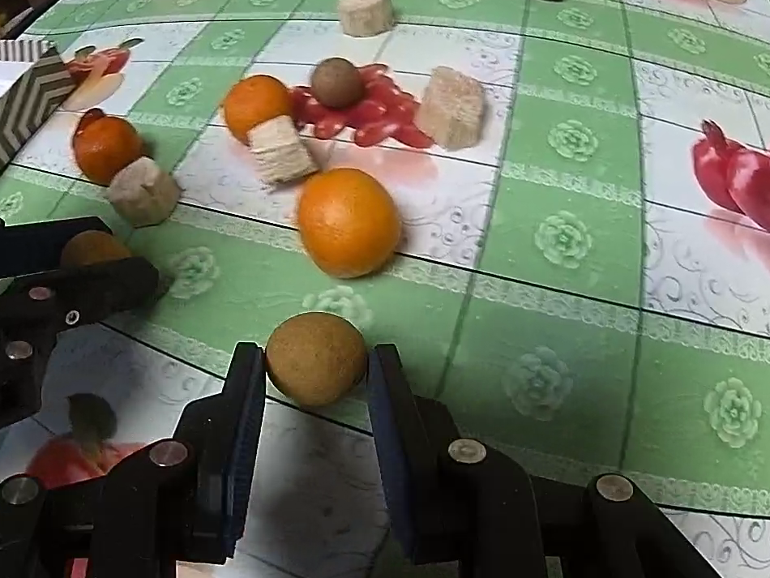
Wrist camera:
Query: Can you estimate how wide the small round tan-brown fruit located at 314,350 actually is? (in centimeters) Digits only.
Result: 2.3
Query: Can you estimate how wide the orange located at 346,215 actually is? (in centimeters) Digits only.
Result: 3.1
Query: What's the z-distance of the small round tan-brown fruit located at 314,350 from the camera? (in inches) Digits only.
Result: 4.5
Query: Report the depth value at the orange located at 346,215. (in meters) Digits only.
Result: 0.145
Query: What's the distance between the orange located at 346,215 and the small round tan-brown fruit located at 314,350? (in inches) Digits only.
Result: 1.8
